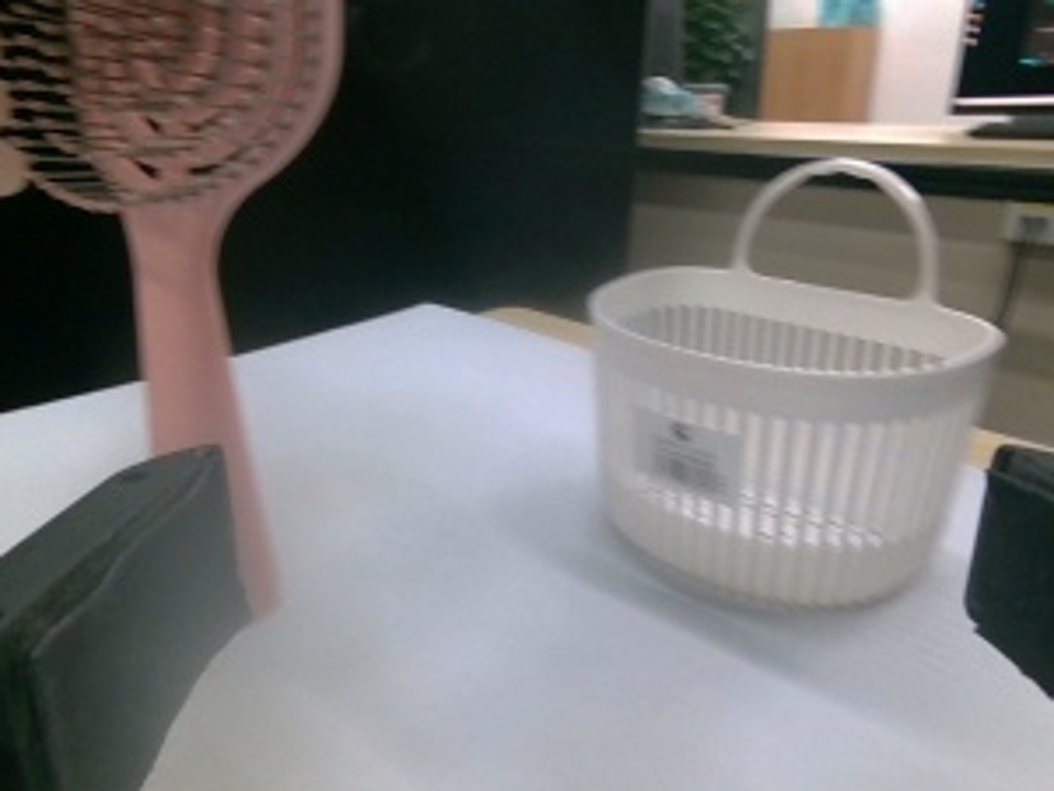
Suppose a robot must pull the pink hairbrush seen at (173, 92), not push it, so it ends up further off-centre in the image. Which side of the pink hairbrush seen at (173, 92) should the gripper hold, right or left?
left
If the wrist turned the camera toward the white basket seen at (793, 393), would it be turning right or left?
right
